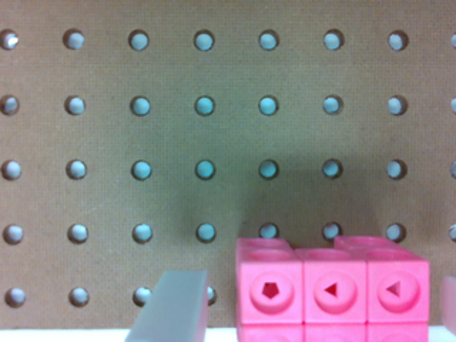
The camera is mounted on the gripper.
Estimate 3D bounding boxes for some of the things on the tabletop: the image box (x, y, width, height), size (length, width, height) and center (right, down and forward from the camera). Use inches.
pink plastic cube: [237, 248, 65, 77], [0.8, 0.8, 1.6], [0.5, 1.4, 6.1] in
pink plastic cube: [296, 248, 70, 75], [0.8, 0.8, 1.6], [1.3, 1.4, 6.1] in
pink plastic cube: [352, 248, 77, 74], [0.8, 0.7, 1.6], [2.1, 1.4, 6.1] in

